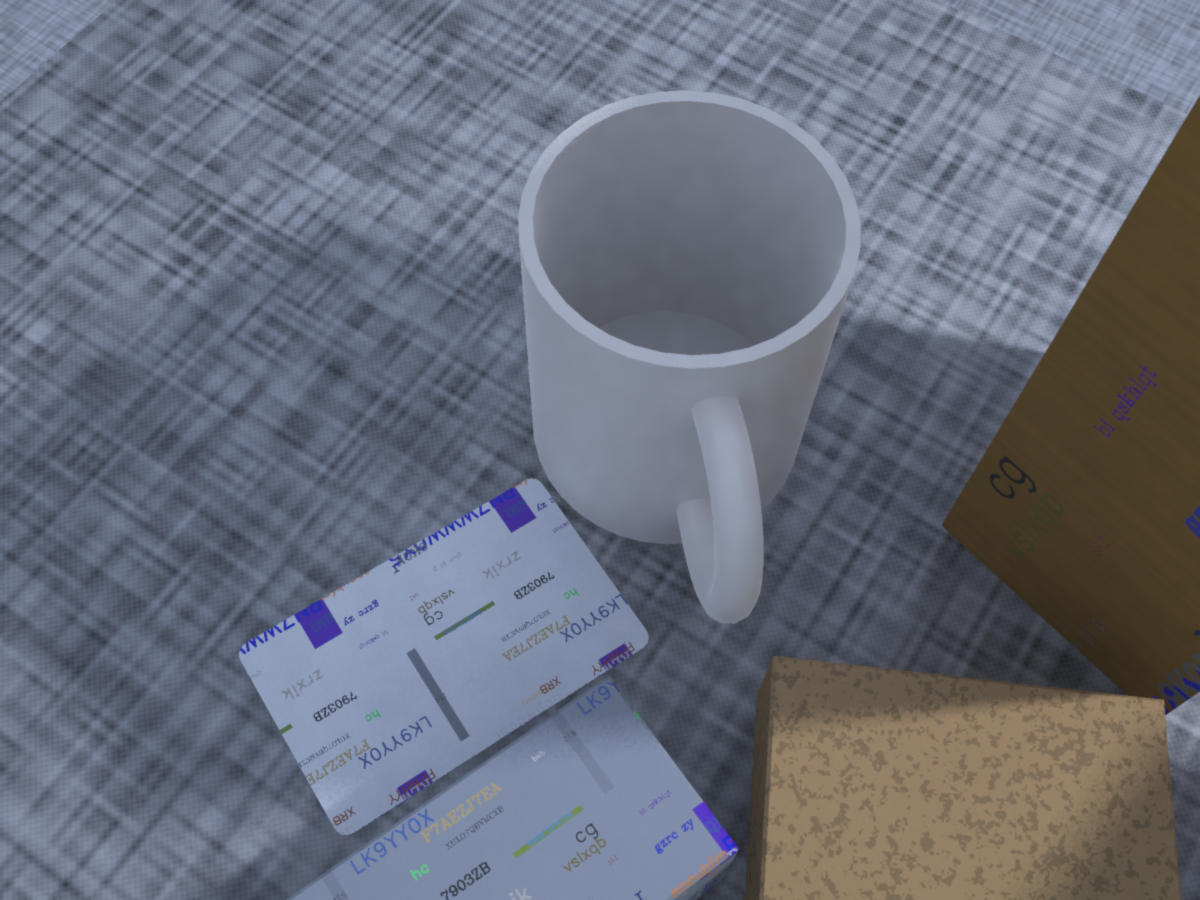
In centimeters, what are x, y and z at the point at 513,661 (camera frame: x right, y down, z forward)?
(-2.1, 5.1, 31.4)

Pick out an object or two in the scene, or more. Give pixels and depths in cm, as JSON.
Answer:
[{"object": "mug", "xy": [685, 275], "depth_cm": 34.1}]

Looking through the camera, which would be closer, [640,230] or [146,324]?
[640,230]

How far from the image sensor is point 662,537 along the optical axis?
0.326 m

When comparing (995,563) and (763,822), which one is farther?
(995,563)

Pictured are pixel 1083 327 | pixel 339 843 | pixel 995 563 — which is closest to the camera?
pixel 1083 327

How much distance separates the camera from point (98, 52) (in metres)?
0.403

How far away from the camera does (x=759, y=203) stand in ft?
1.000

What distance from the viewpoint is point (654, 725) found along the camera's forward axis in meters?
0.308

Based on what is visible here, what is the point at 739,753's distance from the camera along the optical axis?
1.002 ft

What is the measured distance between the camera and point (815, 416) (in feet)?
1.138

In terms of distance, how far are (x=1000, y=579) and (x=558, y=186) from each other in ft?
0.482

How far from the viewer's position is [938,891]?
10.30 inches

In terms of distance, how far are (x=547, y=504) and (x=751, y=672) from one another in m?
0.067

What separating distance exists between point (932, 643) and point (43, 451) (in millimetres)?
232

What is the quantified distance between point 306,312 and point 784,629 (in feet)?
0.512

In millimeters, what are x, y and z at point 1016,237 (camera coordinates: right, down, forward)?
(120, -61, 374)

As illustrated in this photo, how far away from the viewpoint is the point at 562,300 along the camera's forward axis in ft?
0.851
